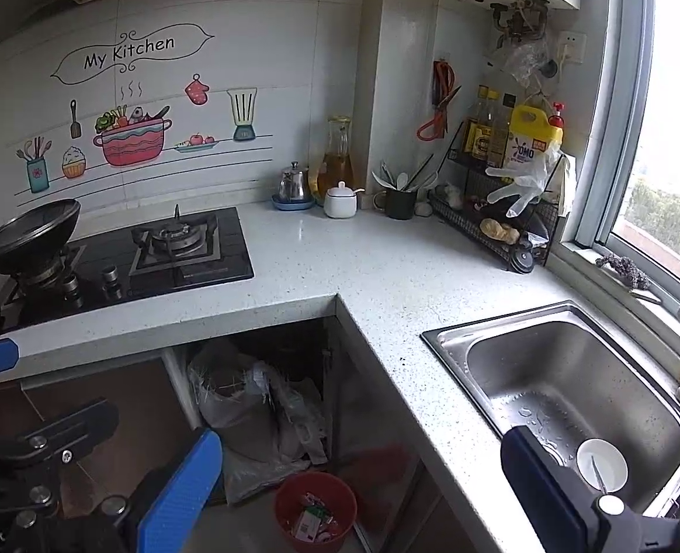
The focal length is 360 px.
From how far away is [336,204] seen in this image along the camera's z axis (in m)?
0.938

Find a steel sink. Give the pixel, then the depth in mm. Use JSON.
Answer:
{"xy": [565, 375], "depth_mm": 645}

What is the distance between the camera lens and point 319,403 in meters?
0.947

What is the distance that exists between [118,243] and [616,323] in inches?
48.35

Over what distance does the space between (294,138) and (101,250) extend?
2.083 feet

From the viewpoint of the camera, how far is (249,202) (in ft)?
3.499

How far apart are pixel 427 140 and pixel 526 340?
613mm

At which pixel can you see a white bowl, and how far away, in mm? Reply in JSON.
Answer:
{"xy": [603, 463], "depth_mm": 458}

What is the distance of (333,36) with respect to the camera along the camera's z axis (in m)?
0.890

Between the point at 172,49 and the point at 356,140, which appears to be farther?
the point at 356,140

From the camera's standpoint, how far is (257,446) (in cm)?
94.3

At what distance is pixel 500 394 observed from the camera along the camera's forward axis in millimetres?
671

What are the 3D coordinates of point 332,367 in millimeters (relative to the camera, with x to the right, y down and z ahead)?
(-17, 198, 760)

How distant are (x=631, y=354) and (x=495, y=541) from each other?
1.676 ft

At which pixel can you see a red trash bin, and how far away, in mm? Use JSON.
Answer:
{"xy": [315, 511], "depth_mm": 852}

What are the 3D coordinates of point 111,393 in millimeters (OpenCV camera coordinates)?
(-468, 216, 581)

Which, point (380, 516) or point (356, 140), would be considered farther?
point (356, 140)

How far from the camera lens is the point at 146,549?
5.2cm

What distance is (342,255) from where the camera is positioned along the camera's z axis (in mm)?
774

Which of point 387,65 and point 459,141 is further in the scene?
point 459,141
